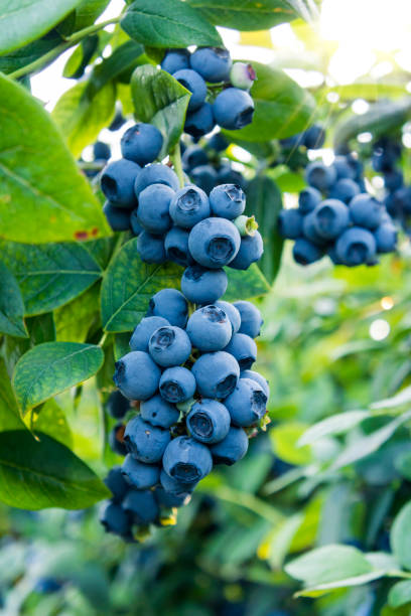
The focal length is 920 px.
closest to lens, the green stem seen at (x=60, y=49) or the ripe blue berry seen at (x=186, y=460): the ripe blue berry
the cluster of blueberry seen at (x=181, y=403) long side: 0.083 m
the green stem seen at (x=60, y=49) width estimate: 0.003 m
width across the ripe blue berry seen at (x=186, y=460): 0.014 m
